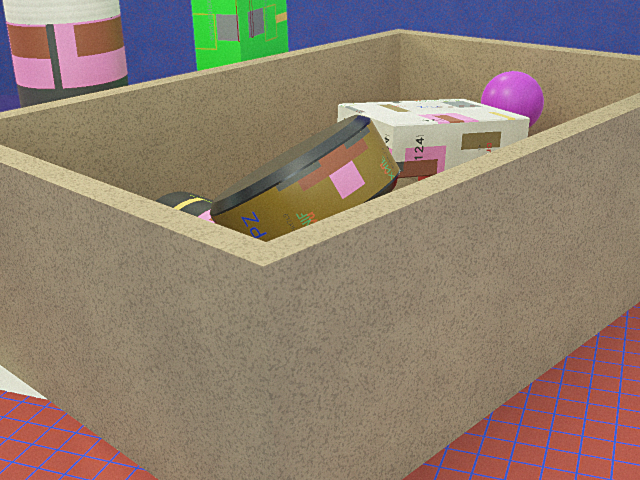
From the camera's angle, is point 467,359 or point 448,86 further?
point 448,86

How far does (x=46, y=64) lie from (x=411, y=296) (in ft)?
1.152

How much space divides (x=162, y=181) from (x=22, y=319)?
0.151m

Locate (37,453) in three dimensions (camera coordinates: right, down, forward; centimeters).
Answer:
(-12.5, 9.4, 38.0)

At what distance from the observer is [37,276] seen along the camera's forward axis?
38.5 centimetres

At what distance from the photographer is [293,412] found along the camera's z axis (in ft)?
0.962

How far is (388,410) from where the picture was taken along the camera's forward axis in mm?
335

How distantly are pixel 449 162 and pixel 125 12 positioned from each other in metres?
3.674

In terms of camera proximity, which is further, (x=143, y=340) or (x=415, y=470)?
(x=415, y=470)

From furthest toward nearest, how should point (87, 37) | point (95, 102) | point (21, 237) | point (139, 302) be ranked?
1. point (87, 37)
2. point (95, 102)
3. point (21, 237)
4. point (139, 302)

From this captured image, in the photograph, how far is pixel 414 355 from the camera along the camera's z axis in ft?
1.111

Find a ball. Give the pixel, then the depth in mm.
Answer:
(515,95), 540 mm

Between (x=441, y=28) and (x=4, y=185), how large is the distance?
3508mm

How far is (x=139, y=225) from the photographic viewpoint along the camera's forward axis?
31.0 centimetres

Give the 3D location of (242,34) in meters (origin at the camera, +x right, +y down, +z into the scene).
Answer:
(-0.056, -0.150, 0.627)

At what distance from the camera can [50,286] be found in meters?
0.379

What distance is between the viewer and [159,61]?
393.4cm

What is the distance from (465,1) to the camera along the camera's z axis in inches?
143.81
